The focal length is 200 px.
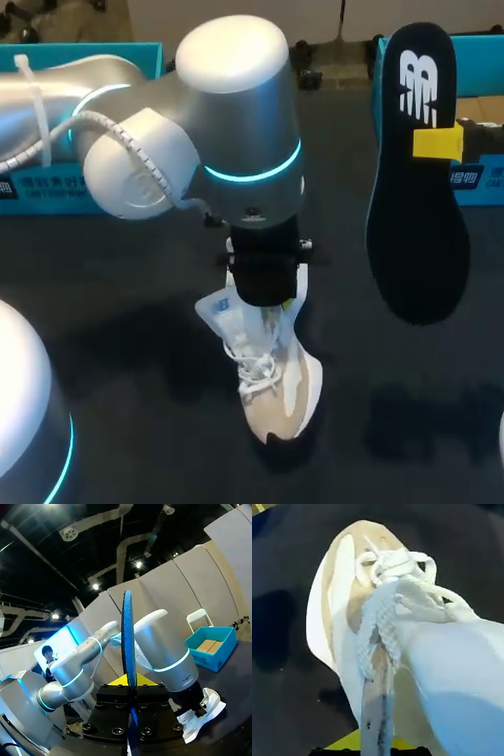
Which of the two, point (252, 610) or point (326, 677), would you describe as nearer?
point (326, 677)

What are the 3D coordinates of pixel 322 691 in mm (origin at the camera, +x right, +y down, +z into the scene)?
(-70, 77, 231)

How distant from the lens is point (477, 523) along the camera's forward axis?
24.1 centimetres

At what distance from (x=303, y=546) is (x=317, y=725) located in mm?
256

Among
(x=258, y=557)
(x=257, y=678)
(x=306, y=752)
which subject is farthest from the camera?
(x=258, y=557)

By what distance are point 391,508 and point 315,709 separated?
305 mm

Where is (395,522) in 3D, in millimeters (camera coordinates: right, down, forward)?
(25, -156, 253)

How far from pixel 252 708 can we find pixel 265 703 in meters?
0.031

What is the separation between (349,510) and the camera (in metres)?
0.264

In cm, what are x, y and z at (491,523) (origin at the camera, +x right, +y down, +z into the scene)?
(17.6, -17.3, 24.0)

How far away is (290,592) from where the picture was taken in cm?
25.5

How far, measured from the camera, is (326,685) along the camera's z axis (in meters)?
0.232

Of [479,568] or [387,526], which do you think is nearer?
[479,568]

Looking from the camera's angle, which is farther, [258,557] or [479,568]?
[258,557]

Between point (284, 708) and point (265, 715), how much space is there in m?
0.040

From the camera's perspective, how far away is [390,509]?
0.257 m

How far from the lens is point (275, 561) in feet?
0.874

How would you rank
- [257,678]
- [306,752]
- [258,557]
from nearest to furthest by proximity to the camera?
[306,752] < [257,678] < [258,557]

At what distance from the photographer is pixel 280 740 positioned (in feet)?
0.750

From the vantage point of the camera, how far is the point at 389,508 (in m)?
0.258

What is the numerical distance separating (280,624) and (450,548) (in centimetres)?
25.4

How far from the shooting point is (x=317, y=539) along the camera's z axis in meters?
0.263

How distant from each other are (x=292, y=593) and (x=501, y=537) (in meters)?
0.320
